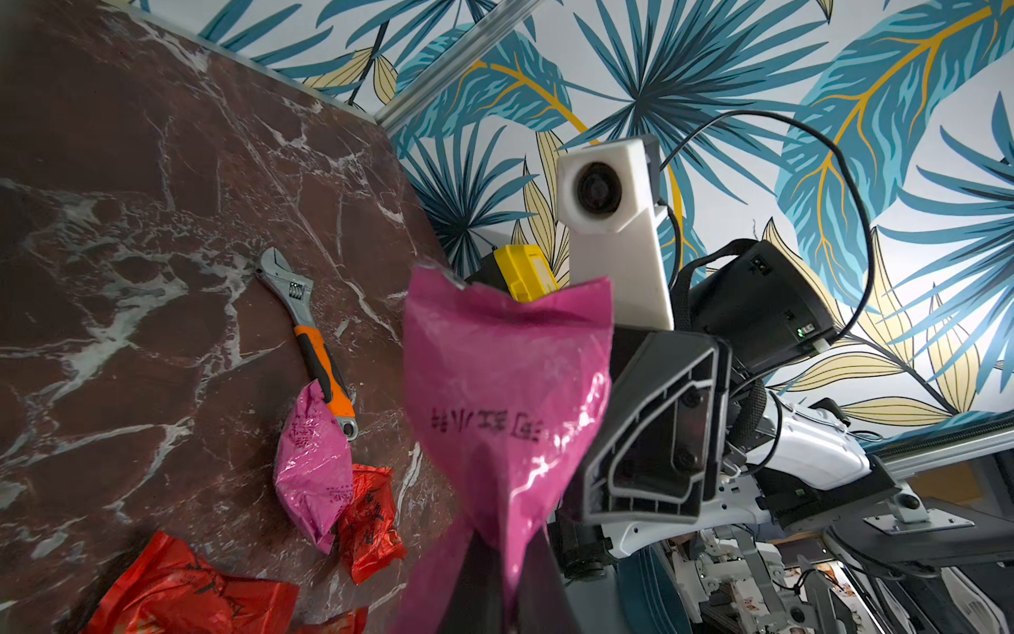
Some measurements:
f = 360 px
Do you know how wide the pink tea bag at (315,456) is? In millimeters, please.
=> 61 millimeters or so.
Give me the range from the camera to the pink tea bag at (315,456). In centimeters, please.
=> The depth is 29 centimeters.
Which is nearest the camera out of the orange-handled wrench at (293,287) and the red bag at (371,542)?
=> The red bag is closer.
